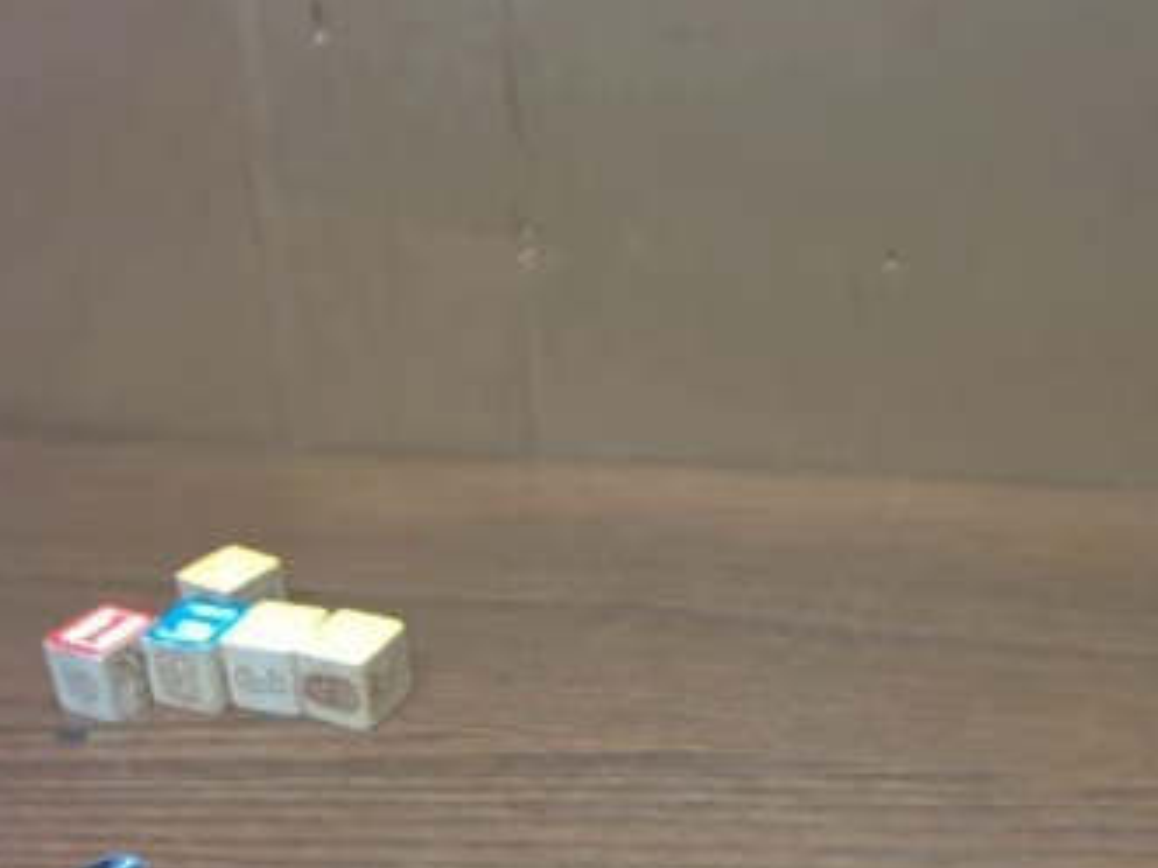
**The whitish block at (x=96, y=656) — how wide is it in reality? Reply in plain English.**
Looks like 1.3 in.

